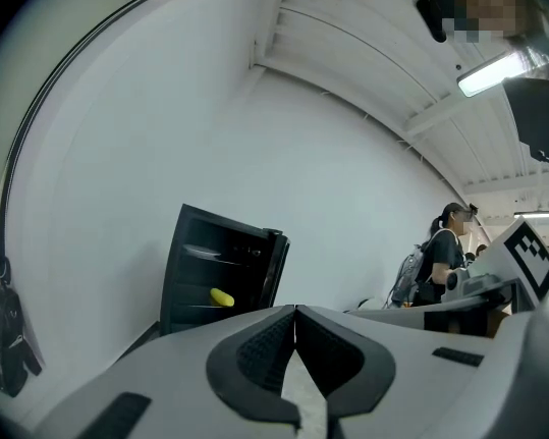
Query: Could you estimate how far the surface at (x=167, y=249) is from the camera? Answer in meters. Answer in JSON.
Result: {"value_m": 1.002}
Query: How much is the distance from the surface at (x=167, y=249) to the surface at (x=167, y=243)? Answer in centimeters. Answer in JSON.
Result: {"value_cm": 3.7}
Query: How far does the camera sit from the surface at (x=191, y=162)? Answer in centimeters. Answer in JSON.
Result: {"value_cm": 112.7}
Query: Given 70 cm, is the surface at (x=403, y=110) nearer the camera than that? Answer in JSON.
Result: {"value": false}
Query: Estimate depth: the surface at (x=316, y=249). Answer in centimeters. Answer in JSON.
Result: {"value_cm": 129.6}
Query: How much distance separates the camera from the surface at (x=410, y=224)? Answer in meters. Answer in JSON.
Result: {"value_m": 1.471}
